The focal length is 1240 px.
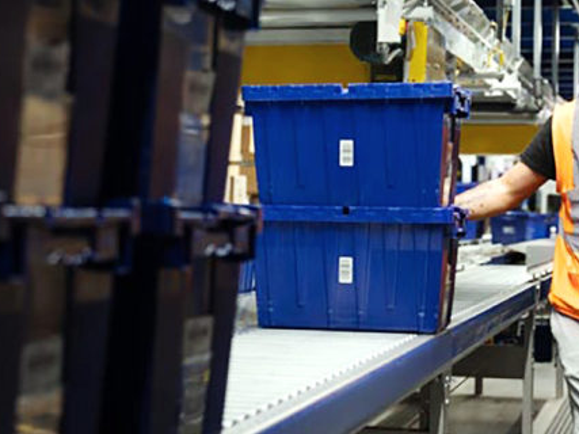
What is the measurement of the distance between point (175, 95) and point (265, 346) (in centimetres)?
182

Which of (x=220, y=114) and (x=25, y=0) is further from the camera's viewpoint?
(x=220, y=114)

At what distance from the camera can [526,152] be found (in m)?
4.03

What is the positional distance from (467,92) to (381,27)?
174 cm

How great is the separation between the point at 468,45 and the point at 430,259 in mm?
4938

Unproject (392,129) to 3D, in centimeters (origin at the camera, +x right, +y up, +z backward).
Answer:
(30, 26, -371)

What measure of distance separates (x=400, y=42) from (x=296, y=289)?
2508mm

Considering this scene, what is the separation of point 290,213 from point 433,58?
135 inches

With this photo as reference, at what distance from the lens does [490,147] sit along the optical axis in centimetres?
1501

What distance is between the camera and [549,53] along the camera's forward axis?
20.1 m

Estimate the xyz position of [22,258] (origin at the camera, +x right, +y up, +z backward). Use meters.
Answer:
(-0.27, -0.04, -1.23)

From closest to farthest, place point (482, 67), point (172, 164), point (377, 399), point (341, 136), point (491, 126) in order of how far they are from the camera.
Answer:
point (172, 164) → point (377, 399) → point (341, 136) → point (482, 67) → point (491, 126)

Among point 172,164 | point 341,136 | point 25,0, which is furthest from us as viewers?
point 341,136

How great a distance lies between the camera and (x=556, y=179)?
399cm

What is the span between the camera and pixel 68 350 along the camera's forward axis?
56.5 inches

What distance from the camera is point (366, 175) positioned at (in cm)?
379

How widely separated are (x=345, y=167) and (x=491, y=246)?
683cm

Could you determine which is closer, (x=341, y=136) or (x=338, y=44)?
(x=341, y=136)

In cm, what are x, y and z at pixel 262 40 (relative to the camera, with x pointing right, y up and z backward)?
(-17, 108, -757)

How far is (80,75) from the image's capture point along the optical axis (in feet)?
4.65

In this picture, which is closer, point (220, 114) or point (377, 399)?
point (220, 114)

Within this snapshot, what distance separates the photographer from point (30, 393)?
4.42 ft

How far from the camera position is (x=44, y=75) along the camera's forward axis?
1347 mm
